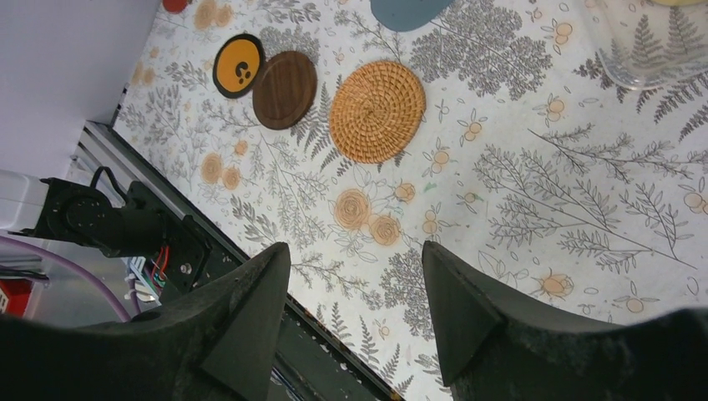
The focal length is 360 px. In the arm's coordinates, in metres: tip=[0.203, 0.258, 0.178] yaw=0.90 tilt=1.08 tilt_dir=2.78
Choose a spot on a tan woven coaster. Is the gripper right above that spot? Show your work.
Tan woven coaster: at (379, 98)
Going straight down, the gripper lands at: (462, 247)
Gap right in the picture ≈ -0.070 m
Gap up in the picture ≈ 0.140 m
Picture right, in the arm's axes = (cos(yaw), sin(yaw)) = (cos(0.90), sin(0.90)) = (0.622, 0.783)
Picture up, in the arm's axes = (-sin(yaw), cos(yaw)) = (-0.783, 0.622)
Move = gap right × picture right + gap up × picture up = -0.070 × (0.622, 0.783) + 0.140 × (-0.783, 0.622) = (-0.153, 0.032) m
New position = tip + move = (0.203, 0.258) + (-0.153, 0.032) = (0.050, 0.290) m
Length of the move = √((-0.153)² + 0.032²) = 0.156 m
Lined up (within 0.02 m)? 0.156 ≥ 0.02, so no
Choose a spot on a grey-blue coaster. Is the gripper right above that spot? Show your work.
Grey-blue coaster: at (404, 16)
Going straight down, the gripper lands at: (462, 247)
Gap right in the picture ≈ -0.045 m
Gap up in the picture ≈ 0.217 m
Picture right, in the arm's axes = (cos(yaw), sin(yaw)) = (cos(0.90), sin(0.90)) = (0.622, 0.783)
Picture up, in the arm's axes = (-sin(yaw), cos(yaw)) = (-0.783, 0.622)
Move = gap right × picture right + gap up × picture up = -0.045 × (0.622, 0.783) + 0.217 × (-0.783, 0.622) = (-0.198, 0.100) m
New position = tip + move = (0.203, 0.258) + (-0.198, 0.100) = (0.005, 0.358) m
Length of the move = √((-0.198)² + 0.100²) = 0.222 m
Lined up (within 0.02 m)? 0.222 ≥ 0.02, so no
